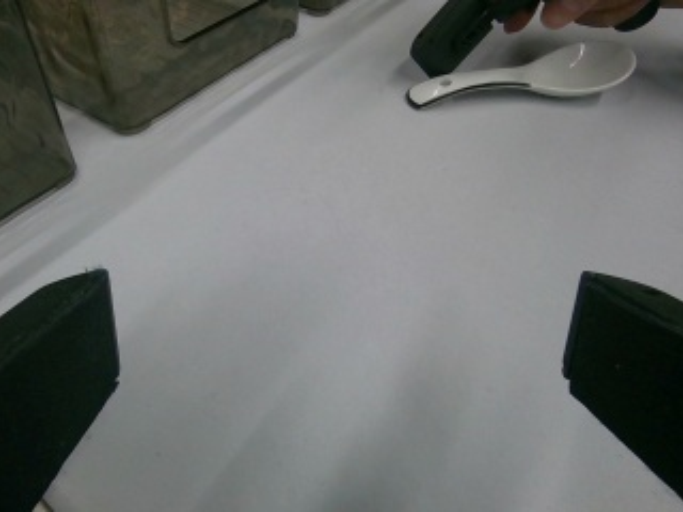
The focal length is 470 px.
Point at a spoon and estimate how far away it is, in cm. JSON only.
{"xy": [579, 69], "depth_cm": 27.2}
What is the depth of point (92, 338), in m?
0.077
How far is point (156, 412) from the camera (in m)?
0.142
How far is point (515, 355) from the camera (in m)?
0.163
